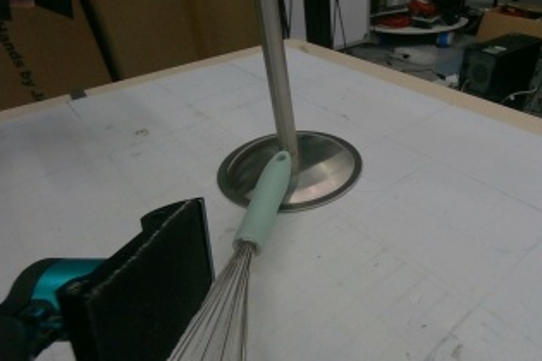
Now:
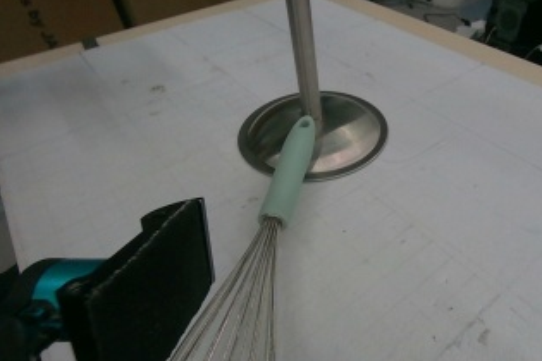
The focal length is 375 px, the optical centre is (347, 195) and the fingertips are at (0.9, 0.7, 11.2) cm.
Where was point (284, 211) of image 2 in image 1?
[258, 236]
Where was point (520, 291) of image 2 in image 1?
[491, 307]
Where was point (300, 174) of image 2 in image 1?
[275, 203]
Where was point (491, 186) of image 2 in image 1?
[461, 211]
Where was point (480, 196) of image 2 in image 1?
[451, 221]
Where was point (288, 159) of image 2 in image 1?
[263, 188]
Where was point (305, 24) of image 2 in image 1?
[280, 66]
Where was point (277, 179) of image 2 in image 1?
[253, 207]
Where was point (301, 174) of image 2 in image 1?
[277, 203]
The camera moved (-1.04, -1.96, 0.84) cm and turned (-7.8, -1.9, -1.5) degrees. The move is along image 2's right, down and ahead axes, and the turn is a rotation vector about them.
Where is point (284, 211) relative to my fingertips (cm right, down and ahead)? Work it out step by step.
Same point in image 1: (258, 236)
Lens distortion: small
With the camera's turn undone = (258, 236) rotated by (7.8, 1.9, 1.5) degrees = (271, 183)
Disparity in y = 183 − 211 = -28 px
Pixels from centre = 183 − 195 = -12 px
Depth = (focal length × move down − pixels from centre × move ahead) / disparity = (375 × (-1.96) − (-12) × 0.84) / (-28) = (-735 − (-10.08)) / (-28) = -724.92 / (-28) = 25.9 cm
Right of the camera = (x − centre x) × depth / focal length = (284 − 347) × 25.9 / 375 = -4.4 cm
Down from the camera = (y − centre y) × depth / focal length = (211 − 195) × 25.9 / 375 = 1.1 cm
Offset = (right, down, depth) − fingertips = (-4.4, 1.1, 25.9) − (0.9, 0.7, 11.2) = (-5.3, 0.4, 14.7) cm
Would closing now pinch that exact spot? no
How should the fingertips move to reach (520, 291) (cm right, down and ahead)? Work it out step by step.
Same point in image 1: (491, 307)
Lens distortion: small
With the camera's turn undone = (491, 307) rotated by (7.8, 1.9, 1.5) degrees = (498, 258)
Disparity in y = 258 − 291 = -33 px
Pixels from centre = 258 − 195 = 63 px
Depth = (focal length × move down − pixels from centre × move ahead) / disparity = (375 × (-1.96) − 63 × 0.84) / (-33) = (-735 − 52.92) / (-33) = -787.92 / (-33) = 23.9 cm
Right of the camera = (x − centre x) × depth / focal length = (520 − 347) × 23.9 / 375 = 11.0 cm
Down from the camera = (y − centre y) × depth / focal length = (291 − 195) × 23.9 / 375 = 6.1 cm
Offset = (right, down, depth) − fingertips = (11.0, 6.1, 23.9) − (0.9, 0.7, 11.2) = (10.1, 5.4, 12.7) cm
Would closing now pinch that exact spot? no
